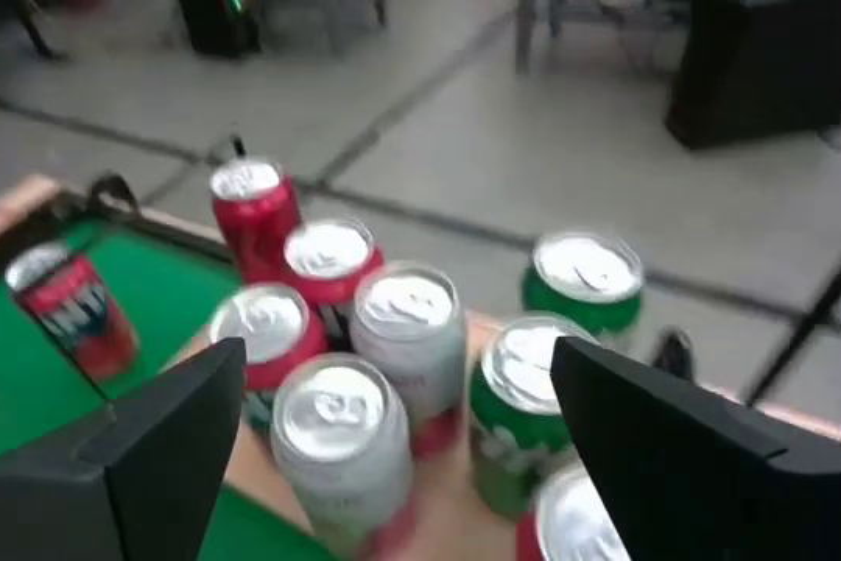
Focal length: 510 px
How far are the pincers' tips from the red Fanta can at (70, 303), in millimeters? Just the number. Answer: 386
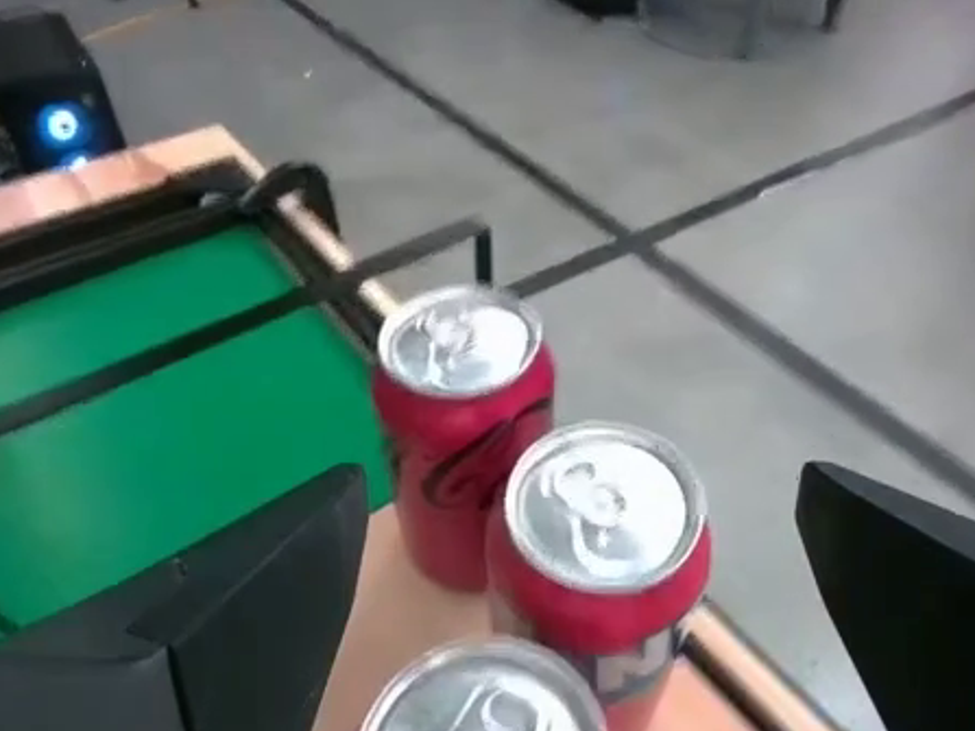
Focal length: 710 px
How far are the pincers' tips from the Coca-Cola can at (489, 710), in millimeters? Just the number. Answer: 74
